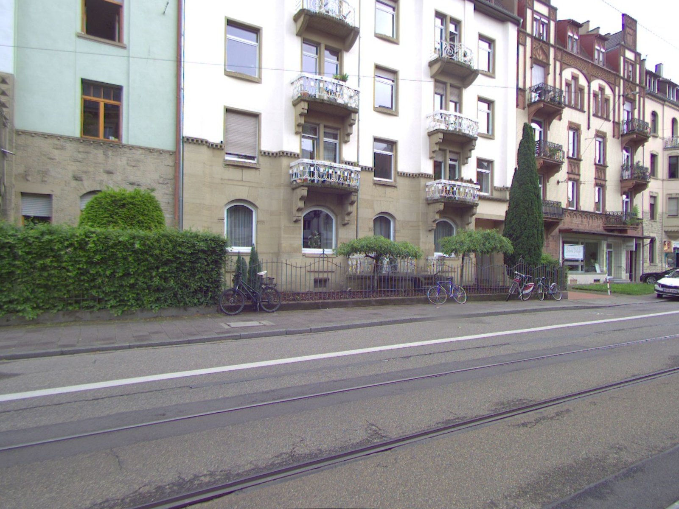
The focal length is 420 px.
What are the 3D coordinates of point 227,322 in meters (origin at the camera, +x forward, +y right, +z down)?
(9.12, -2.45, 1.44)

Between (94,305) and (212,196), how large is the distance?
8.06 metres

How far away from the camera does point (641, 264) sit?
34867mm

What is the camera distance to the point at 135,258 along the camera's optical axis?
9.73m

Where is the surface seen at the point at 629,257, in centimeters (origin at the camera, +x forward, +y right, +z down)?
(3486, 2405, 22)

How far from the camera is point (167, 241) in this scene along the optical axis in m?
10.1

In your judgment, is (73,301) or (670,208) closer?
(73,301)

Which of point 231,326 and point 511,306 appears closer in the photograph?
point 231,326

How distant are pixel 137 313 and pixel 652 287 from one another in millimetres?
23210

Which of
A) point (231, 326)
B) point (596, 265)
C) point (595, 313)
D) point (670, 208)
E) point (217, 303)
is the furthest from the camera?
point (670, 208)

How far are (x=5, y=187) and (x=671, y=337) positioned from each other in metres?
17.9

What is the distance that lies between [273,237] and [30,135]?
8.96 metres

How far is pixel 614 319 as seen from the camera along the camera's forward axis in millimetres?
11258

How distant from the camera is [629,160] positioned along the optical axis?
3401 centimetres

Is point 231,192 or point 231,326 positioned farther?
point 231,192

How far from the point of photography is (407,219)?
2188 cm

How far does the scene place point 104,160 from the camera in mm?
14559

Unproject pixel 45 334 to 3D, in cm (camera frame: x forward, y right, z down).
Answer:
(756, -538, 140)

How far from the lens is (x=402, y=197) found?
21.8 metres

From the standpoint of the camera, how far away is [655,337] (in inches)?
332

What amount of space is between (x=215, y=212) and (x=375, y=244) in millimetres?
6580

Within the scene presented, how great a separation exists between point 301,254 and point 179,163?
19.7 ft

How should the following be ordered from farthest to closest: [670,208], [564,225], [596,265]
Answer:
[670,208] > [596,265] > [564,225]
